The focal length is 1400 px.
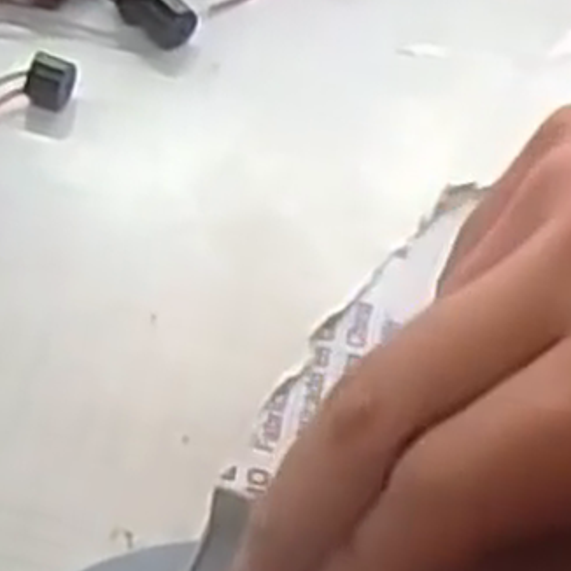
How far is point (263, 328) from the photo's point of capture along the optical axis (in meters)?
0.318

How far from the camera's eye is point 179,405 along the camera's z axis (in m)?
0.304

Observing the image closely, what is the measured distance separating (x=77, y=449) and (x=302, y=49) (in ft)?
0.435

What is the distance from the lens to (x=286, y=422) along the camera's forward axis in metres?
0.304

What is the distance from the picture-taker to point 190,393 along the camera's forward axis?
306 mm

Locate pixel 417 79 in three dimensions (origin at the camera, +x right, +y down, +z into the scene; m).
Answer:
(0.034, -0.053, 0.367)

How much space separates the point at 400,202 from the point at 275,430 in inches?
2.81

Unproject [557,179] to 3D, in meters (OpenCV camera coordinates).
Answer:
(0.045, -0.018, 0.239)

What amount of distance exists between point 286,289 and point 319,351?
1.9 centimetres

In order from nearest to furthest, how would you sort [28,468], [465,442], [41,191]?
[465,442] → [28,468] → [41,191]

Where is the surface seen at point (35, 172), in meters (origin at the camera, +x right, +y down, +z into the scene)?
(-0.061, -0.027, 0.339)

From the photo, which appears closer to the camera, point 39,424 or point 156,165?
point 39,424

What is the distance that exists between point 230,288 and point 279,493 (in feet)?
0.304

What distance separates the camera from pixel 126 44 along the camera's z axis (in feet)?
1.203

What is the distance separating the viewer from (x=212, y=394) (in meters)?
0.306

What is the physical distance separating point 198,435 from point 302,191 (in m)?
0.074

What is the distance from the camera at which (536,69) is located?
36.7 centimetres

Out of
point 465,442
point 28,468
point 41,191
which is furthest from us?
point 41,191

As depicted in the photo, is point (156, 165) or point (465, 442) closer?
point (465, 442)

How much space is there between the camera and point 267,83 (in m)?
0.364

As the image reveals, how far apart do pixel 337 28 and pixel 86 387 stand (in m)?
0.130

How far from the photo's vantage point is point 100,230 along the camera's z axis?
331 mm
